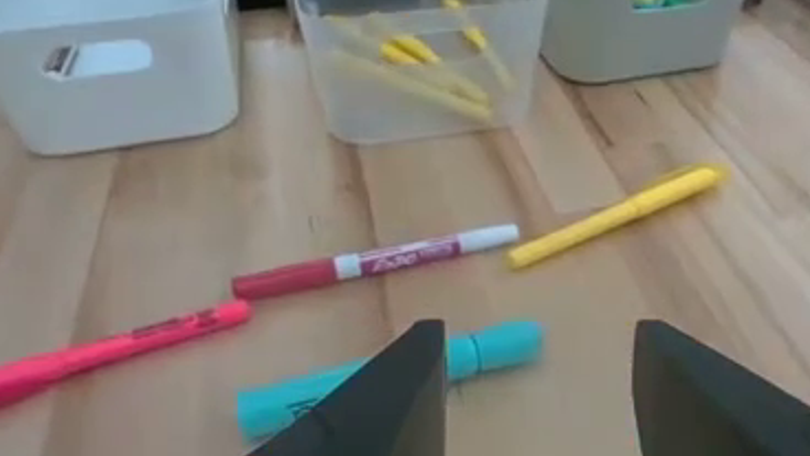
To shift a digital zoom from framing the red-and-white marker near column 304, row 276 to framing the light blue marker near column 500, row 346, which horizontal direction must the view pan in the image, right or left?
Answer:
right
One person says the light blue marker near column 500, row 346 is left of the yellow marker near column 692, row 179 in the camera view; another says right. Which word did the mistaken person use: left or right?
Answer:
right
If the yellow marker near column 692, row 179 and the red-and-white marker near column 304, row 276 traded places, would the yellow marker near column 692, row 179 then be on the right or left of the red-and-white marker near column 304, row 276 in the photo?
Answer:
left
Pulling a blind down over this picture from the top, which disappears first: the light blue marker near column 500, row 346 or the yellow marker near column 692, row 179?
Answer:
the yellow marker
